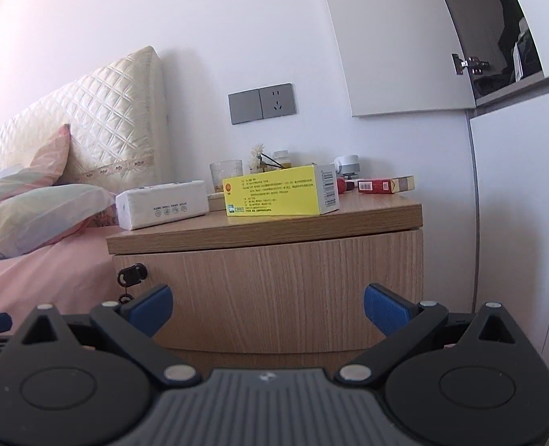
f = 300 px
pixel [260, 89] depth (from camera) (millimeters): 724
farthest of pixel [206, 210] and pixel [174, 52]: pixel [174, 52]
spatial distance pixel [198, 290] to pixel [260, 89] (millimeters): 570
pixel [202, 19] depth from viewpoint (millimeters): 711
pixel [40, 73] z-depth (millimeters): 833
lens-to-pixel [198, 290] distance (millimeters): 351
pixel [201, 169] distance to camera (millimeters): 789
